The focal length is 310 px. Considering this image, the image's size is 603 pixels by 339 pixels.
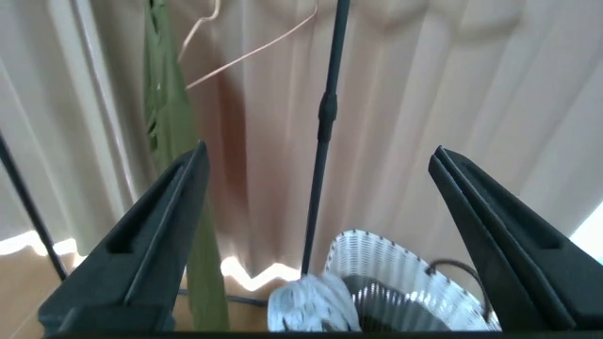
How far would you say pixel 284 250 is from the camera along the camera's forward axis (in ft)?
3.726

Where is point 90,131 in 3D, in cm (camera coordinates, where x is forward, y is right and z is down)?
(79.1, -54.2, -10.6)

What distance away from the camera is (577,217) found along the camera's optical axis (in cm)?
83.2

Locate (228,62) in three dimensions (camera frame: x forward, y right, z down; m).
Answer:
(0.722, -0.167, -0.259)

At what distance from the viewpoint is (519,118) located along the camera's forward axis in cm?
77.9

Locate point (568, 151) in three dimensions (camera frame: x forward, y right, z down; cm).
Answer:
(77.7, 69.3, -5.4)

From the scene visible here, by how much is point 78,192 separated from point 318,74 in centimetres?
78.2

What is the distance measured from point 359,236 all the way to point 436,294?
24.0 centimetres

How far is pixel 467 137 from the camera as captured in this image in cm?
88.7

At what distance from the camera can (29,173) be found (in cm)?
89.9

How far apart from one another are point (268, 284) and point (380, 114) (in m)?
0.750

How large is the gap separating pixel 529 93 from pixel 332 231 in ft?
2.260

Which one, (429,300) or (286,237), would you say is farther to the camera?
(286,237)

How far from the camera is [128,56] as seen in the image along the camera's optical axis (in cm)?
70.6

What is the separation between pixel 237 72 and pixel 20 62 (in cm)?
47.6

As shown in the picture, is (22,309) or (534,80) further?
(22,309)

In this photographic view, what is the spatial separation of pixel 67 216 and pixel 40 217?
17.6cm

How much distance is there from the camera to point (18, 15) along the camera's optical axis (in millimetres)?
609

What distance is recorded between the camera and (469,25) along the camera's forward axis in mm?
705

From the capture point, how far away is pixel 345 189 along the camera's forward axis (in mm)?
967
